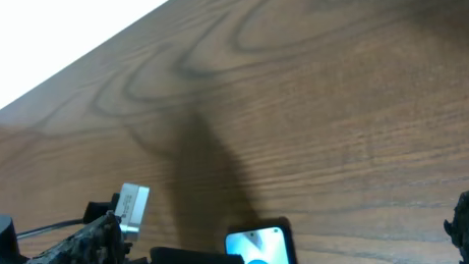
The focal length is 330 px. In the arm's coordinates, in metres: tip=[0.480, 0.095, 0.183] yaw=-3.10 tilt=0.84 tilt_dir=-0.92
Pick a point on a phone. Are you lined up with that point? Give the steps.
Phone: at (261, 243)
Going straight down, the gripper lands at: (411, 208)
Offset right in the image ≈ -0.133 m
Offset up in the image ≈ -0.036 m
Image right, in the arm's axes = (cos(yaw), sin(yaw)) = (cos(-3.10), sin(-3.10)) = (-0.999, -0.042)
Image up, in the arm's axes = (-sin(yaw), cos(yaw)) = (0.042, -0.999)
Move = offset right × image right + offset up × image up = -0.133 × (-0.999, -0.042) + (-0.036) × (0.042, -0.999) = (0.131, 0.042) m
Goal = tip + move = (0.480, 0.095) + (0.131, 0.042) = (0.611, 0.137) m
Length of the move = √(0.131² + 0.042²) = 0.138 m
Lined up (within 0.02 m)? 0.138 ≥ 0.02, so no
